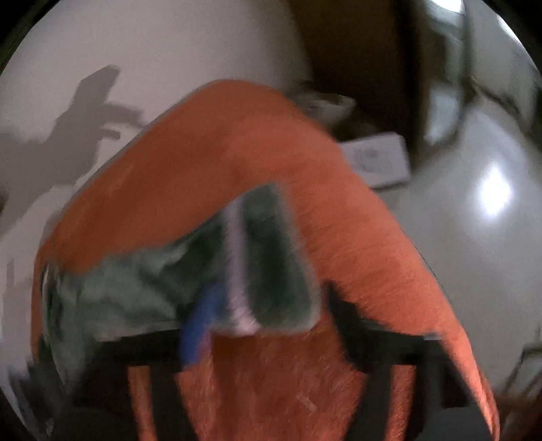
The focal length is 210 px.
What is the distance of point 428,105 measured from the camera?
379mm

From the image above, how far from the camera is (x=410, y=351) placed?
0.06m

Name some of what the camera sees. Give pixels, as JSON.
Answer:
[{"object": "dark wooden door", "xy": [356, 44]}, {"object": "white box", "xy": [376, 159]}, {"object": "sleeve cuff", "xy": [271, 258]}, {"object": "bedspread", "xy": [237, 142]}, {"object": "shiny floor", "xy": [474, 237]}, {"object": "pale wall", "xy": [152, 44]}]

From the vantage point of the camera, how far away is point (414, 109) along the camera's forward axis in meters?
0.43

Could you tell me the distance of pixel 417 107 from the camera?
411 mm

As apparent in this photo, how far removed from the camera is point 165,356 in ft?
0.20
